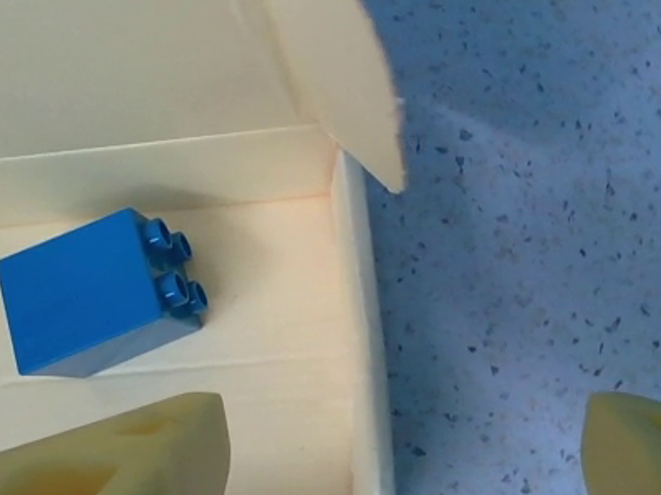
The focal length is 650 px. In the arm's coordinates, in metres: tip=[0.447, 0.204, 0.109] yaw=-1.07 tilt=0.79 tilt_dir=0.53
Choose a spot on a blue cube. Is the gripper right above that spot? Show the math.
Blue cube: pixel (100, 293)
Spot straight below the gripper: (415, 416)
Gap right in the image ≈ -0.080 m
Gap up in the image ≈ 0.030 m
Image right, in the arm's axes = (cos(yaw), sin(yaw)) = (cos(-1.07), sin(-1.07)) = (0.480, -0.877)
Image up, in the arm's axes = (-sin(yaw), cos(yaw)) = (0.877, 0.480)
Move = gap right × image right + gap up × image up = -0.080 × (0.480, -0.877) + 0.030 × (0.877, 0.480) = (-0.012, 0.085) m
Target = tip + move = (0.447, 0.204) + (-0.012, 0.085) = (0.435, 0.289) m
Length of the move = √((-0.012)² + 0.085²) = 0.086 m
Lined up (within 0.02 m)? 0.086 ≥ 0.02, so no
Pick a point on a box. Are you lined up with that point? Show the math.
Box: pixel (111, 20)
Spot straight below the gripper: (415, 416)
Gap right in the image ≈ -0.054 m
Gap up in the image ≈ 0.070 m
Image right, in the arm's axes = (cos(yaw), sin(yaw)) = (cos(-1.07), sin(-1.07)) = (0.480, -0.877)
Image up, in the arm's axes = (-sin(yaw), cos(yaw)) = (0.877, 0.480)
Move = gap right × image right + gap up × image up = -0.054 × (0.480, -0.877) + 0.070 × (0.877, 0.480) = (0.035, 0.081) m
Target = tip + move = (0.447, 0.204) + (0.035, 0.081) = (0.482, 0.285) m
Length of the move = √(0.035² + 0.081²) = 0.088 m
Lined up (within 0.02 m)? 0.088 ≥ 0.02, so no
